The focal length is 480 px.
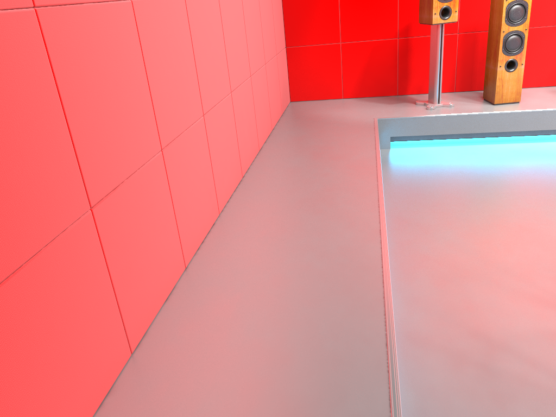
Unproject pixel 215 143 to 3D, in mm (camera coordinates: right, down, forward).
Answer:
(-304, -315, 2336)

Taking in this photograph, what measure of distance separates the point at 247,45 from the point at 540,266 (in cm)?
205

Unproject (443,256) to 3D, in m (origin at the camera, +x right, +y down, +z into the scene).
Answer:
(0.80, 0.23, 2.31)

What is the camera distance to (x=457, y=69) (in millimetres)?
4246

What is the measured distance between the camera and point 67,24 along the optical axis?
1200 millimetres

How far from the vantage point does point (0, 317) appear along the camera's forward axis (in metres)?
0.97

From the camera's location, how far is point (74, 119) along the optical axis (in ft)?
4.00

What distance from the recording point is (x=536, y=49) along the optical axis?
4.08 m

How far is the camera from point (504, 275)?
212 cm

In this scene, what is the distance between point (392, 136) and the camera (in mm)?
3797

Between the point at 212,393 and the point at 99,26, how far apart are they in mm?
1062

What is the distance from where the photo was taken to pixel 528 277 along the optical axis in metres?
2.09

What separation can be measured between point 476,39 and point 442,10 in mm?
526

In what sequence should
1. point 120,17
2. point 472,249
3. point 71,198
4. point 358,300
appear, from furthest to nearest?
1. point 472,249
2. point 358,300
3. point 120,17
4. point 71,198

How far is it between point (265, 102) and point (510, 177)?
1731mm

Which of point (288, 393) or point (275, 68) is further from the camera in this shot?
point (275, 68)

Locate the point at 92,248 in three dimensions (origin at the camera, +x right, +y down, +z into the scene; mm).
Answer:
(-498, 107, 1288)

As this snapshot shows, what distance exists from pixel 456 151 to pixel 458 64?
3.45ft

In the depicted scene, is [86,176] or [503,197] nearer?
[86,176]

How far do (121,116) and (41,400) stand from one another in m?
0.80

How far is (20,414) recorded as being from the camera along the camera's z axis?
3.34ft

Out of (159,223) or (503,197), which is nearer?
(159,223)

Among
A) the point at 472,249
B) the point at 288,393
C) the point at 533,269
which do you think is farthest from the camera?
the point at 472,249
